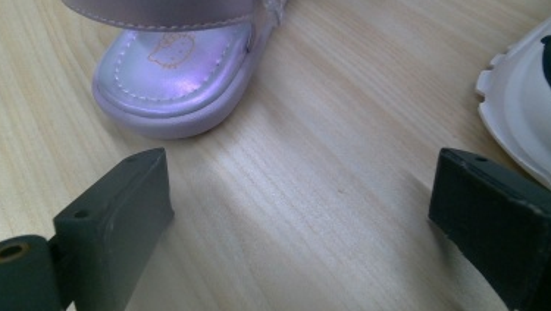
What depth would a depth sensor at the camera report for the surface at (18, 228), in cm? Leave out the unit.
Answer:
9.9
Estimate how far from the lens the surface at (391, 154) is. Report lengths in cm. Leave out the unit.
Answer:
11.1
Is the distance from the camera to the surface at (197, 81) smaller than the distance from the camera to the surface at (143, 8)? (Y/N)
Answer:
N
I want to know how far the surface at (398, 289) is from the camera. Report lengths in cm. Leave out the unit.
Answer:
9.1
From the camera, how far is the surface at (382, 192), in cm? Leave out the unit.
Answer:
10.5
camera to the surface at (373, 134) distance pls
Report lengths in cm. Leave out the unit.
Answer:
11.5
